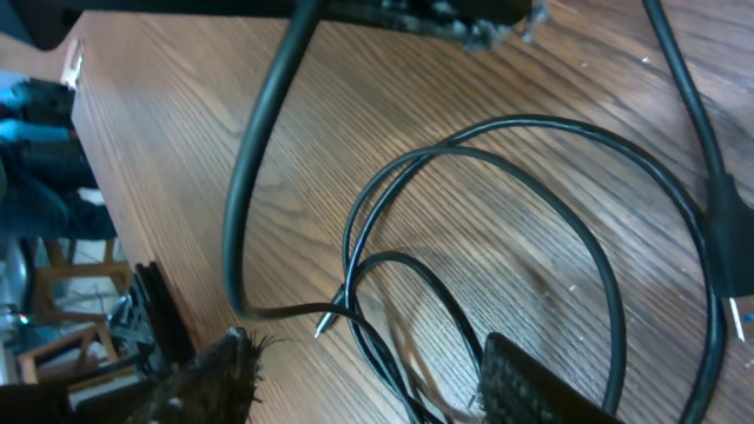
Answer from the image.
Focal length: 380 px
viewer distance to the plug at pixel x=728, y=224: 4.7 inches
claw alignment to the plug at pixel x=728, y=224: right 4.4 inches and up 0.7 inches
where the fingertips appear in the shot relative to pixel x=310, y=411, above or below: above
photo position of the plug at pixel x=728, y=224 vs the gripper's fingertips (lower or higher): higher
